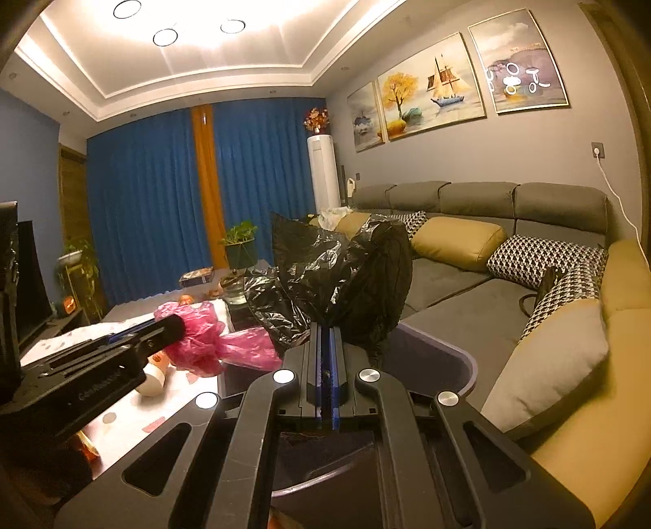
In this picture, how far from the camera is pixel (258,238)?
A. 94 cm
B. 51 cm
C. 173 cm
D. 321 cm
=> D
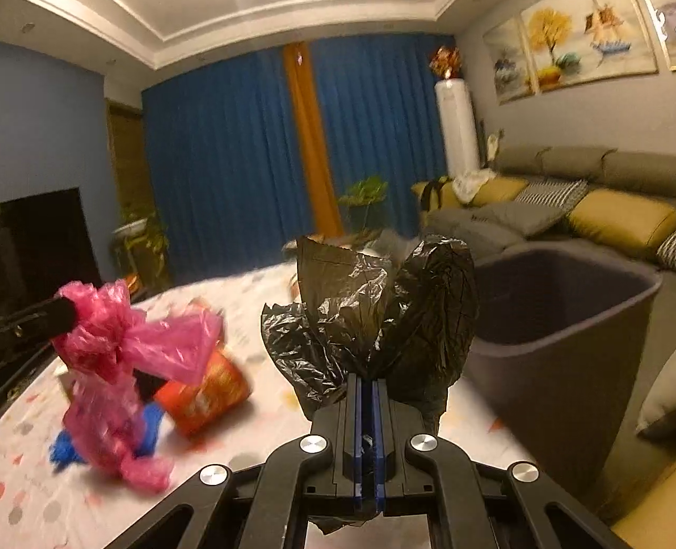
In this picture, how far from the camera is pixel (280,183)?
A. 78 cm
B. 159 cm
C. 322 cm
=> C
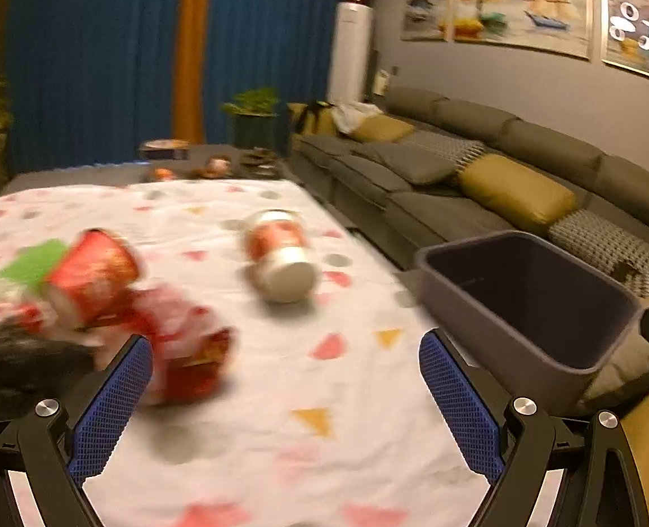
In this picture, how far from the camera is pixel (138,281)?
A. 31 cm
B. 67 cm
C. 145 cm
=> A
